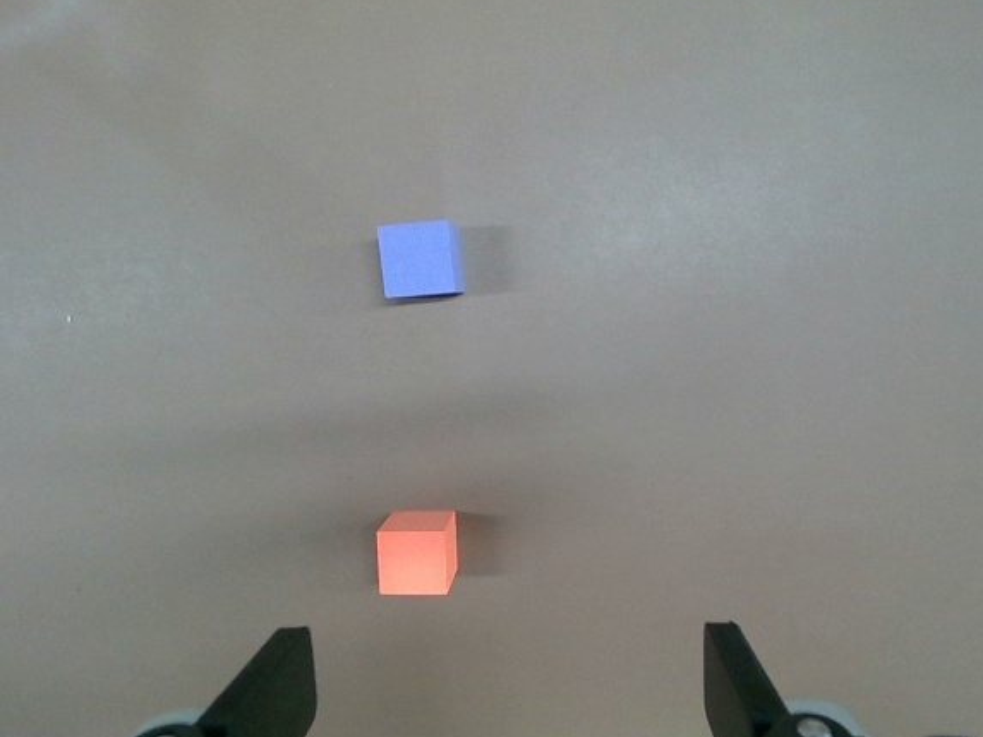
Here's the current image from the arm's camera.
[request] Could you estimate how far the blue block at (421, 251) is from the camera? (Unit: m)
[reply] 0.549m
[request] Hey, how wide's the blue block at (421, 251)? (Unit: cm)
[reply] 6.5cm
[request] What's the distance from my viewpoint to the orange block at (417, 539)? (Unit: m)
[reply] 0.589m
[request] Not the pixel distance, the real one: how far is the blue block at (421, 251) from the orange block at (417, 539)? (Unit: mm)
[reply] 251mm
